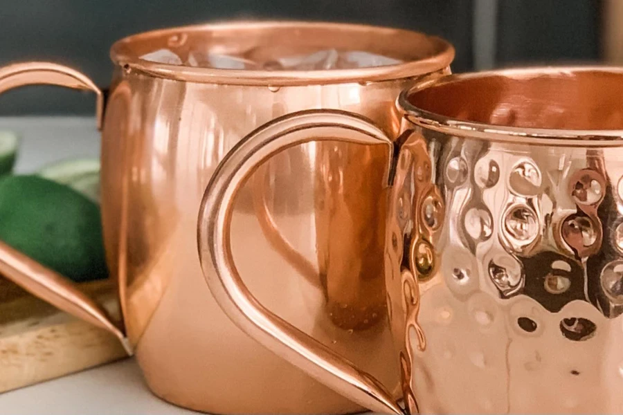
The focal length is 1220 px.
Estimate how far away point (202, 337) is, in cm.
31.2
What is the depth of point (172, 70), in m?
0.30
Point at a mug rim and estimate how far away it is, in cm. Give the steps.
Position in the image: (284, 75)
Endpoints: (110, 56), (453, 59)
Apparent size = √((453 − 110)² + (59 − 56)²) = 343 px
Real size ≈ 8.6 cm
Depth = focal length × real size / apparent size = 1220 × 8.6 / 343 = 30.6 cm
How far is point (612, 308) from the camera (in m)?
0.25
